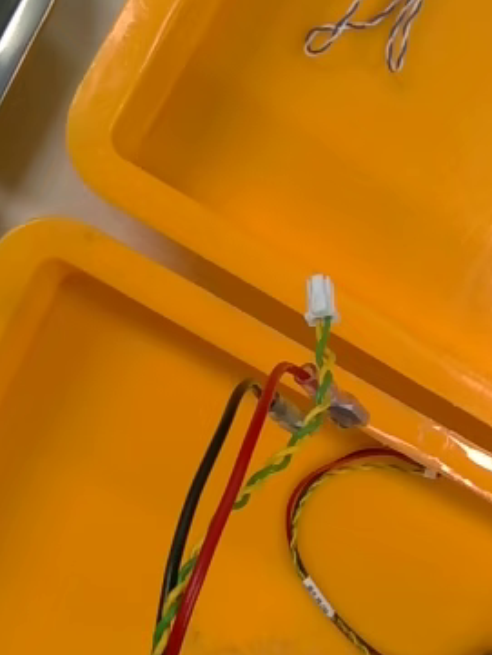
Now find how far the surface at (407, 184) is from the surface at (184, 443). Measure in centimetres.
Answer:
Close to 14.8 centimetres.
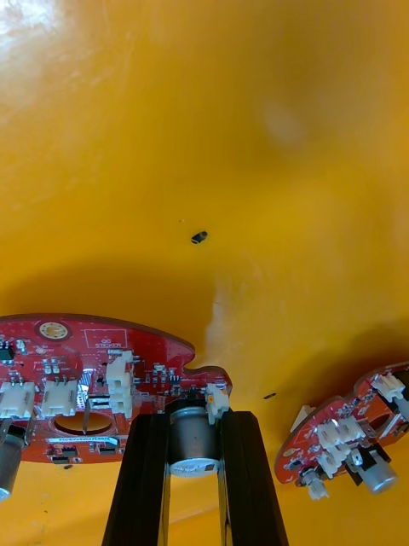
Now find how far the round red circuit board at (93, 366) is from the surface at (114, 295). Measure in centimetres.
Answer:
Close to 2.2 centimetres.
